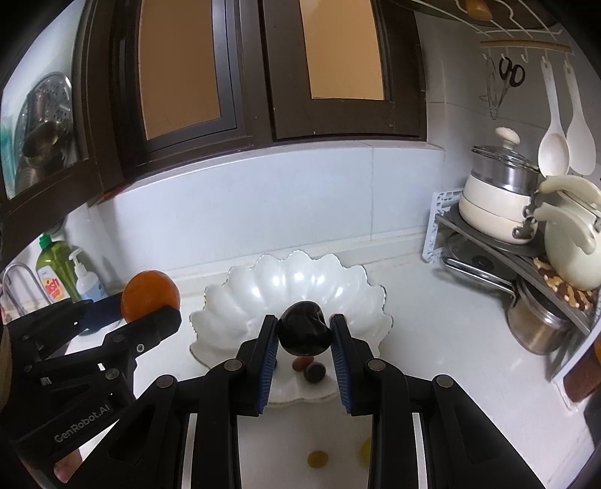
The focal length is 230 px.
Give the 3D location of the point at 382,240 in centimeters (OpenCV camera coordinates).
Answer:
(17.5, -4.0, 49.0)

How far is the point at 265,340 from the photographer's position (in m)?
0.096

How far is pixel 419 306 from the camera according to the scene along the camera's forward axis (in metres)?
0.377

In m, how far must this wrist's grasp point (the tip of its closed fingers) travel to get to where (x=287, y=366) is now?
0.204

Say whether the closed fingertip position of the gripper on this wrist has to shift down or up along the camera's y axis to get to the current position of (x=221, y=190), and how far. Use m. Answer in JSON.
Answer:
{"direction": "up", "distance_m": 0.156}

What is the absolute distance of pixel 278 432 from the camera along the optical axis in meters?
0.222

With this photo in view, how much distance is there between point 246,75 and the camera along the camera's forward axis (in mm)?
325

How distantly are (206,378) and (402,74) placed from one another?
0.593m

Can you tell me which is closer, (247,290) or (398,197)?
(247,290)

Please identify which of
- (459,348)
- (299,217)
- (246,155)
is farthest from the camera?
(299,217)

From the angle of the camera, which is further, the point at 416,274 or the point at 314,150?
the point at 416,274

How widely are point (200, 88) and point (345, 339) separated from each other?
564 mm

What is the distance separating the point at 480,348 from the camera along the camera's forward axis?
27.1 cm

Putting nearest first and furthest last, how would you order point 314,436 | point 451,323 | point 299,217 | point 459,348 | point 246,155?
point 314,436
point 459,348
point 451,323
point 246,155
point 299,217

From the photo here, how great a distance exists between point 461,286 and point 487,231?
14.8cm

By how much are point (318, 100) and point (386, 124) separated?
160 millimetres

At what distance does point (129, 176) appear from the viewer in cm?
36.7

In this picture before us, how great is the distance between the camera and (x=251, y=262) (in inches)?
18.16

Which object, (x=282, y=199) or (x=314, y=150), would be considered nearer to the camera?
(x=314, y=150)

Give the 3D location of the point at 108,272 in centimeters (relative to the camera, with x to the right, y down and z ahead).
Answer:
(-45.8, 3.2, 39.8)

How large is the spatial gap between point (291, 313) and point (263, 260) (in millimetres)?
317

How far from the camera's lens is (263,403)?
71mm

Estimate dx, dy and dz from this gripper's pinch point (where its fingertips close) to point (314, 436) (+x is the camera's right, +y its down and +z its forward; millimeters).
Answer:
(12, 175, 85)

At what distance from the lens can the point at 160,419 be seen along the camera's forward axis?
0.046 metres

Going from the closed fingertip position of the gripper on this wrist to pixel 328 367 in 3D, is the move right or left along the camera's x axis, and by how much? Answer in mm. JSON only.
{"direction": "right", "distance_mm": 32}

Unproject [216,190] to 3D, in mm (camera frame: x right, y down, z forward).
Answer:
(-153, -118, 374)

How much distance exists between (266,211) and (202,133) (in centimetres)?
25.4
